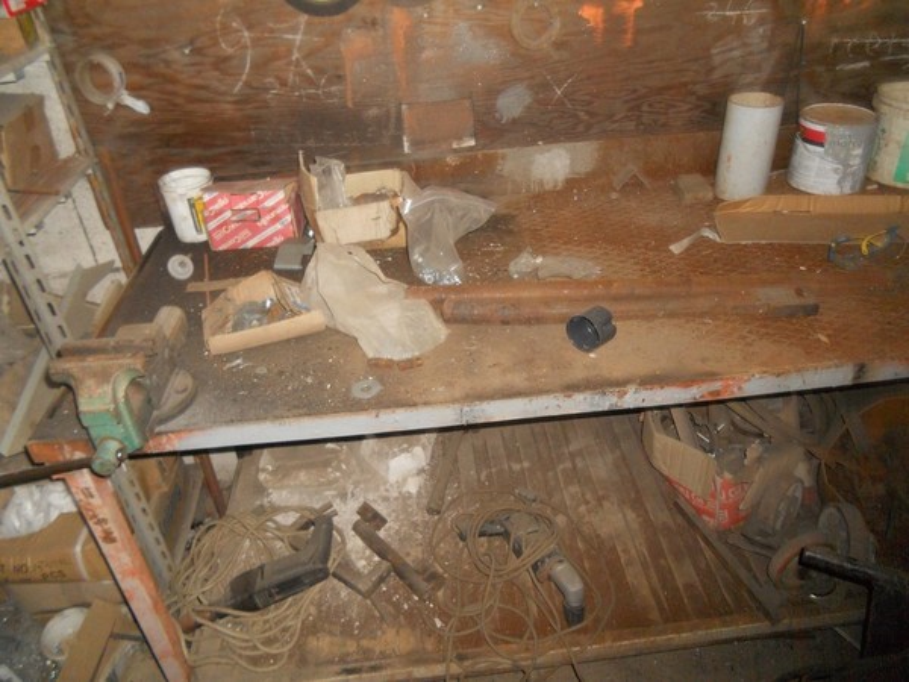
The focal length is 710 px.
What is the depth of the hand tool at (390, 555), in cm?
161.9
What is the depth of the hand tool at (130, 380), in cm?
97.5
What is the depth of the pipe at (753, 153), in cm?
156.2
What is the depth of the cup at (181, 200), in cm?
158.4
